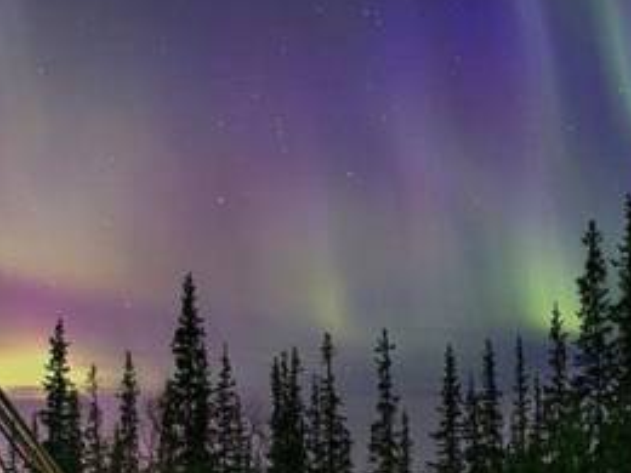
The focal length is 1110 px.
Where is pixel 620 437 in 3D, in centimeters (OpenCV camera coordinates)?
(1025, 678, 3673)

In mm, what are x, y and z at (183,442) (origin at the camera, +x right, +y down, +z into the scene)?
(-5775, 9096, 49405)

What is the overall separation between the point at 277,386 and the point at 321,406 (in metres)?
3.18

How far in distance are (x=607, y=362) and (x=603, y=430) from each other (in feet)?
14.9

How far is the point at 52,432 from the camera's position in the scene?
139 ft

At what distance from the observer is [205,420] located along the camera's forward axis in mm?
48974

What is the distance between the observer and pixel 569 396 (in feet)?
135

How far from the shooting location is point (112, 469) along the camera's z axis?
60.4 meters

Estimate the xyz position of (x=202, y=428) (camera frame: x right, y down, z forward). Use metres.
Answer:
(-4.81, 8.26, 48.20)

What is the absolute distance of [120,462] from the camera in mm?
56725

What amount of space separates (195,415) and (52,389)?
21.3 feet

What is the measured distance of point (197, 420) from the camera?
159 ft

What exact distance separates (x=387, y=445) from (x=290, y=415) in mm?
5321

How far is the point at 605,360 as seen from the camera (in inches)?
1587

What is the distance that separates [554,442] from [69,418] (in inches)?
977

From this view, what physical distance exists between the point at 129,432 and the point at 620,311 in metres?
32.8

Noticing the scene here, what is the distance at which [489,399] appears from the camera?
59508 millimetres

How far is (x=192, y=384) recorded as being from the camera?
4872 cm
